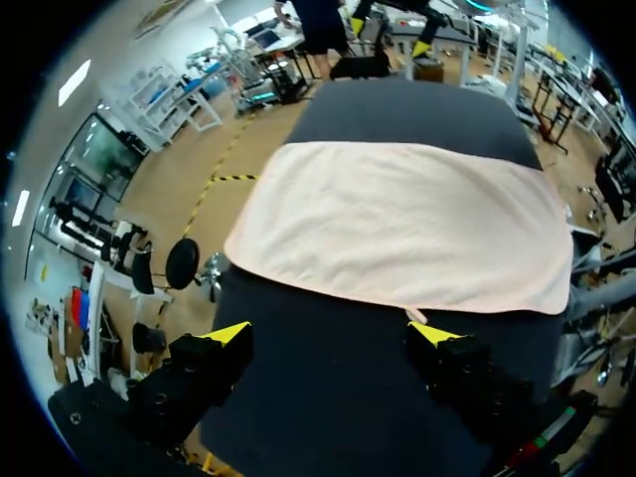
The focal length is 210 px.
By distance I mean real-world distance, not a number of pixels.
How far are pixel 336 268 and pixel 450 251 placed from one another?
0.18 metres

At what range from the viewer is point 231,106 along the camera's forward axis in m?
2.23

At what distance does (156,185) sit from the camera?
2013 mm

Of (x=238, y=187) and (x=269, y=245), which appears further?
(x=238, y=187)

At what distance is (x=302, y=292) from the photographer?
0.33 m

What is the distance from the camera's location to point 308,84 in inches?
74.20

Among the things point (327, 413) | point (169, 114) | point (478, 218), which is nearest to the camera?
point (327, 413)

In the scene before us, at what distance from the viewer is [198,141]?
6.781 ft

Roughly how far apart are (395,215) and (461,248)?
12.5cm

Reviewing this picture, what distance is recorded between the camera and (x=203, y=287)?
1.20 m

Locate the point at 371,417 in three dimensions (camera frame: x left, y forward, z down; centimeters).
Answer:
(-6.4, 22.1, 24.5)

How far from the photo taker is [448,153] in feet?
1.14

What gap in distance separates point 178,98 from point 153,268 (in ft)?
6.98

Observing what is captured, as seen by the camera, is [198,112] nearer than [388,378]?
No

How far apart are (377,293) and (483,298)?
17.0 centimetres

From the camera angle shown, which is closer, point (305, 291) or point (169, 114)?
point (305, 291)

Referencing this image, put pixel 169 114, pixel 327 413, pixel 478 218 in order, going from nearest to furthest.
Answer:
pixel 327 413, pixel 478 218, pixel 169 114

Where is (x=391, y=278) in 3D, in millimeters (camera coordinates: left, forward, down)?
(-96, 300, 48)

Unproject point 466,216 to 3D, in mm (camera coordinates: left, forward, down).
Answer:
(-239, 300, -51)

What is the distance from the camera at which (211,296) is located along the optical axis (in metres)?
1.16

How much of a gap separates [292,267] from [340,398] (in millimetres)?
222

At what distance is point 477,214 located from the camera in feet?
0.97

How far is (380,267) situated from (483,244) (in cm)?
18.3
